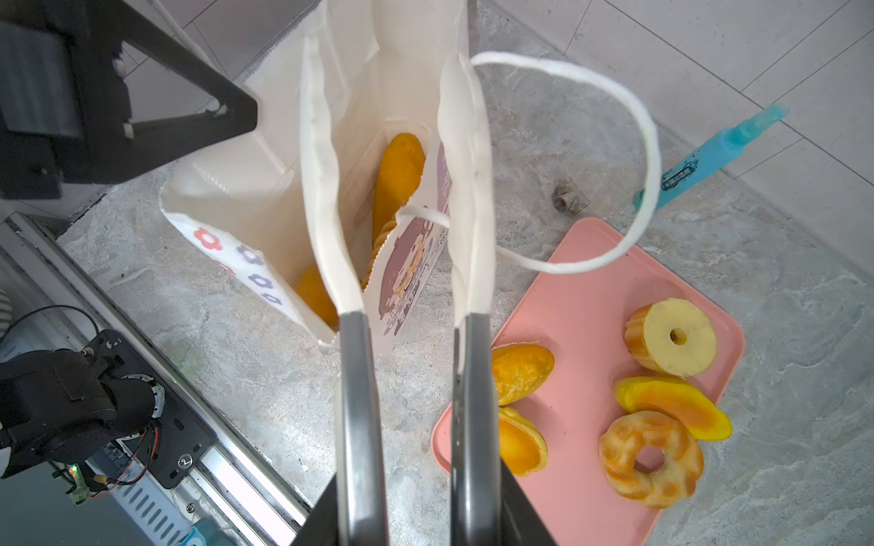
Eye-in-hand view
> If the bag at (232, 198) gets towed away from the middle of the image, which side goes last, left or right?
right
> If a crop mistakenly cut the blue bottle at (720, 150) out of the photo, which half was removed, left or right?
right
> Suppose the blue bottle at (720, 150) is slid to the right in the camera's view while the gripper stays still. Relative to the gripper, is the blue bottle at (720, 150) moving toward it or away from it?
away from it
